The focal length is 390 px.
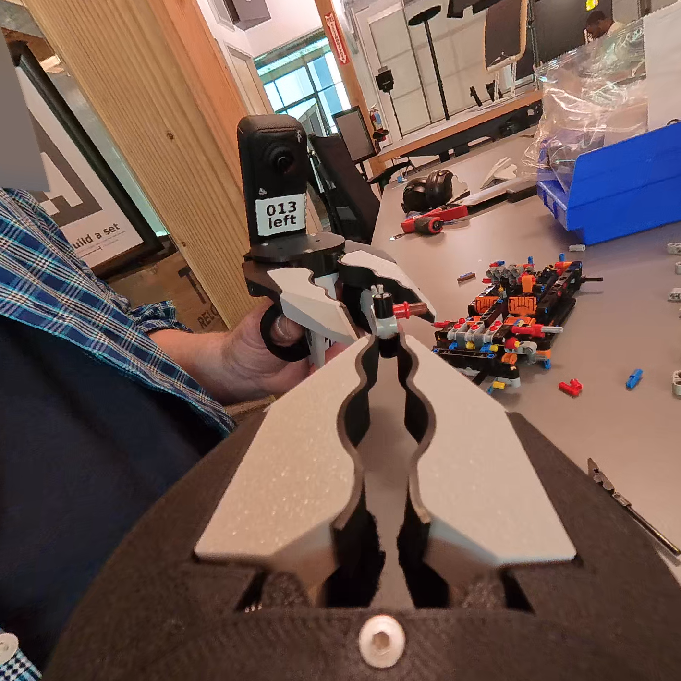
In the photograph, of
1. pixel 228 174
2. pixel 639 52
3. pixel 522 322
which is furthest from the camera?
pixel 228 174

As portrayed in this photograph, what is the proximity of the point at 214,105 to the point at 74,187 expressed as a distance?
0.259 metres

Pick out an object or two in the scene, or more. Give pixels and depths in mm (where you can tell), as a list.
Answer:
- thin dark rod [634, 506]
- small sub-assembly [387, 312]: 142 mm
- half-built chassis [509, 317]

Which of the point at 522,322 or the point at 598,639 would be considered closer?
the point at 598,639

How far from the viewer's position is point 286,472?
0.078 metres

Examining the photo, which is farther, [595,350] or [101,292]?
[101,292]

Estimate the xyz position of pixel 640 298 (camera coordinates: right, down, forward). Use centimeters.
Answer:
(25.9, -3.6, 30.8)

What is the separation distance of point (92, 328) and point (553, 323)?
0.342 meters

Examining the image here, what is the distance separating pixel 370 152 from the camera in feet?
9.066

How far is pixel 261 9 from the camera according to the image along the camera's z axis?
5542 mm

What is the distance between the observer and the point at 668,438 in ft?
0.626

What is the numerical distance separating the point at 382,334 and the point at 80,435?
0.653 ft

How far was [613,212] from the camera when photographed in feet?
1.331

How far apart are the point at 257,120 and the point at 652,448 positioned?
31.3 cm

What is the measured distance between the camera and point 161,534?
0.222 ft

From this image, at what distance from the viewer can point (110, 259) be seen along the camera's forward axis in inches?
28.66

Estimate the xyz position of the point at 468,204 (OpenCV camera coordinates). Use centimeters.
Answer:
(26.4, -27.1, 78.3)

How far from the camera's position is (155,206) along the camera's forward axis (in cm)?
72.0
